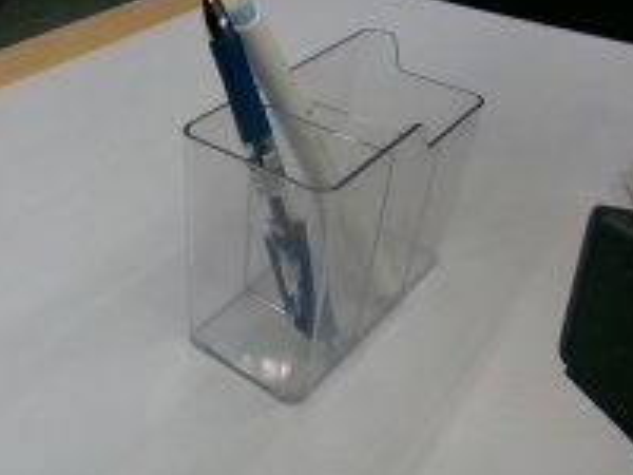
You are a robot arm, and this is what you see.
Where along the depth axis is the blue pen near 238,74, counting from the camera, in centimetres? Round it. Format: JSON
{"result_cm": 24}
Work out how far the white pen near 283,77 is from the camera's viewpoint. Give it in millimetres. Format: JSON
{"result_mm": 263}
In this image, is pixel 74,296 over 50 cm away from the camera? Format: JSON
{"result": false}
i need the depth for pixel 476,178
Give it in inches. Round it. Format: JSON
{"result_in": 17}
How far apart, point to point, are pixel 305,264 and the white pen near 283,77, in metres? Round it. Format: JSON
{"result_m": 0.08}
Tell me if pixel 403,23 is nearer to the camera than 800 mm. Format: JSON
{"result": true}
